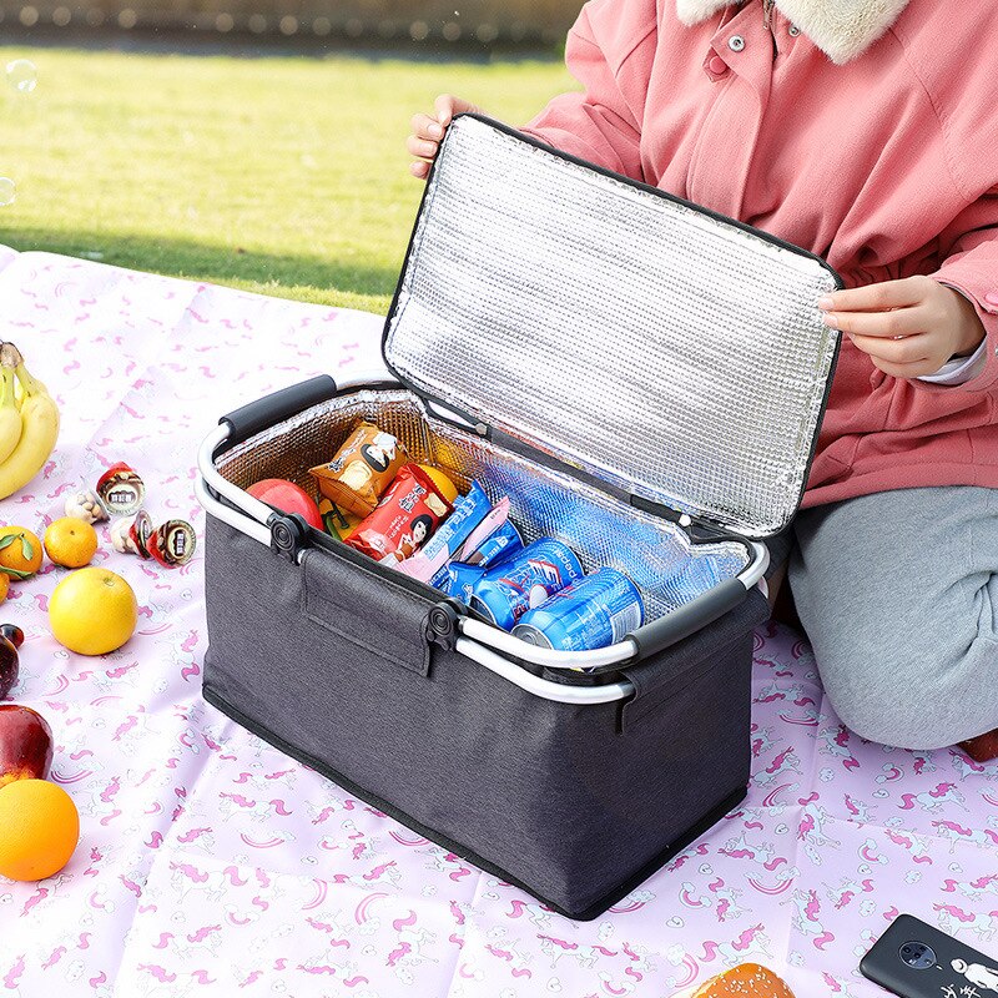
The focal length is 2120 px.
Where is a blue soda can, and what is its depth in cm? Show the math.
Location: (585, 614)
Opposite edges: (515, 636), (640, 595)
Apparent size = sqrt((640 - 515)^2 + (636 - 595)^2) = 132 px
True size: about 10.1 cm
Depth = focal length * true size / apparent size = 2120 * 10.1 / 132 = 162.2 cm
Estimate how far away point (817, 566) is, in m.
1.819
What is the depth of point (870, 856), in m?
1.684
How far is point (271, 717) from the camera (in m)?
1.728
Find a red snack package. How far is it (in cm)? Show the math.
Location: (402, 517)
Opposite edges: (366, 554), (433, 484)
Apparent size = sqrt((433 - 366)^2 + (554 - 484)^2) = 97 px
True size: about 8.0 cm
Depth = focal length * true size / apparent size = 2120 * 8.0 / 97 = 174.8 cm
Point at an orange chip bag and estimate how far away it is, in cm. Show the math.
Location: (361, 469)
Opposite edges: (332, 500), (392, 436)
Apparent size = sqrt((392 - 332)^2 + (500 - 436)^2) = 88 px
True size: about 7.5 cm
Depth = focal length * true size / apparent size = 2120 * 7.5 / 88 = 180.7 cm
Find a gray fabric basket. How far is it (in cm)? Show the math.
Location: (448, 666)
Opposite edges: (448, 847), (623, 180)
Apparent size = sqrt((623 - 448)^2 + (847 - 180)^2) = 690 px
True size: about 53.3 cm
Depth = focal length * true size / apparent size = 2120 * 53.3 / 690 = 163.8 cm
